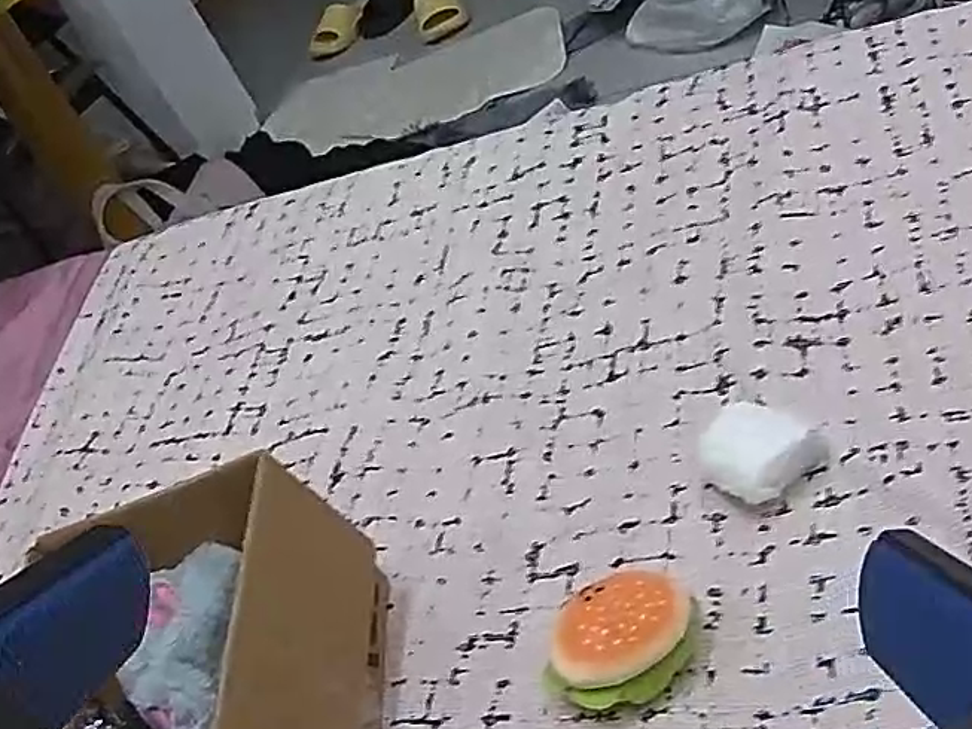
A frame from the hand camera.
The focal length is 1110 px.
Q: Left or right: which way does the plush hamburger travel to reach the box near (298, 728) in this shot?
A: Left
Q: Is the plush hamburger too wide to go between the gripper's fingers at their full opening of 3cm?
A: Yep
